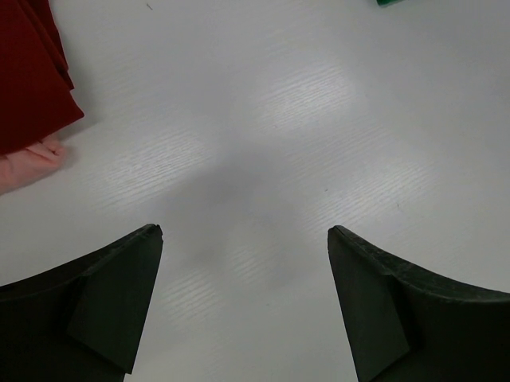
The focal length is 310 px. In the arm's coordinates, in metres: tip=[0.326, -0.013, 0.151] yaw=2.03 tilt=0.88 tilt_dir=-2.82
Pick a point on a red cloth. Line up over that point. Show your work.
Red cloth: at (37, 107)
Spot straight below the gripper: (225, 209)
Offset right in the picture ≈ -0.133 m
Offset up in the picture ≈ 0.077 m
Picture right, in the arm's axes = (cos(yaw), sin(yaw)) = (cos(2.03), sin(2.03)) = (-0.443, 0.896)
Picture up, in the arm's axes = (-sin(yaw), cos(yaw)) = (-0.896, -0.443)
Move = offset right × picture right + offset up × picture up = -0.133 × (-0.443, 0.896) + 0.077 × (-0.896, -0.443) = (-0.010, -0.153) m
Goal = tip + move = (0.326, -0.013) + (-0.010, -0.153) = (0.316, -0.166) m
Length of the move = √((-0.010)² + (-0.153)²) = 0.153 m
Lined up before the move (within 0.02 m)? 0.153 ≥ 0.02, so no
